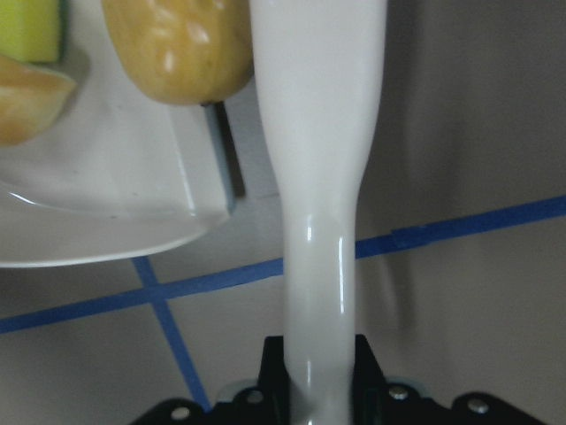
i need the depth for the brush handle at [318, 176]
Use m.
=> 0.119 m
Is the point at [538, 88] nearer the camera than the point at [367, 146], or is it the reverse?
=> The point at [367, 146]
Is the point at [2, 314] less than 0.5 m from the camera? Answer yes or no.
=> Yes
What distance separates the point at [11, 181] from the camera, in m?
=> 0.215 m
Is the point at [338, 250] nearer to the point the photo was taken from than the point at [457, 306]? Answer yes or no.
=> Yes
